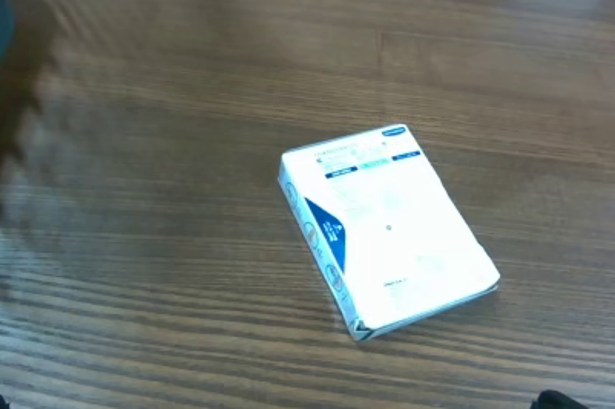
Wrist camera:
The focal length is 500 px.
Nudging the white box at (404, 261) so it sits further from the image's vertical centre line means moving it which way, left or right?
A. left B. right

B

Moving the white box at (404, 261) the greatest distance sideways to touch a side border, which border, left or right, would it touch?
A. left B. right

A

